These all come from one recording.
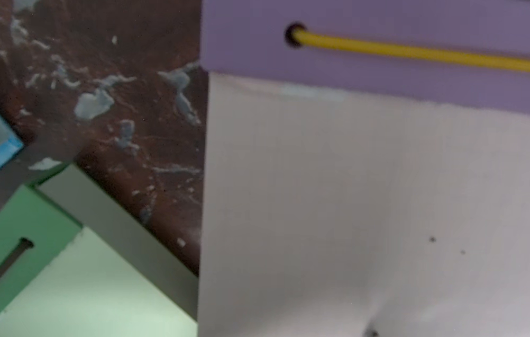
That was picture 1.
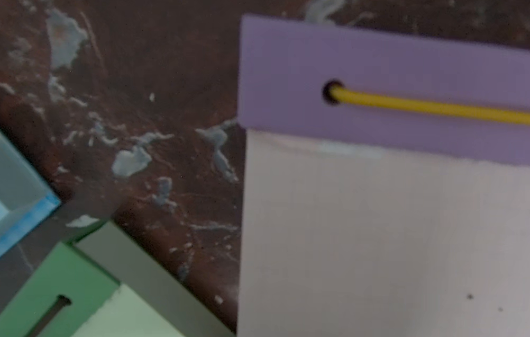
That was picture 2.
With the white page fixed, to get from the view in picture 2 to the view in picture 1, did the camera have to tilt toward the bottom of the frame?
Yes.
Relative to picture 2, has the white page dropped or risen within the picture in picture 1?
Risen.
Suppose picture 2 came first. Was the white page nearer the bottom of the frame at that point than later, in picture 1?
Yes.
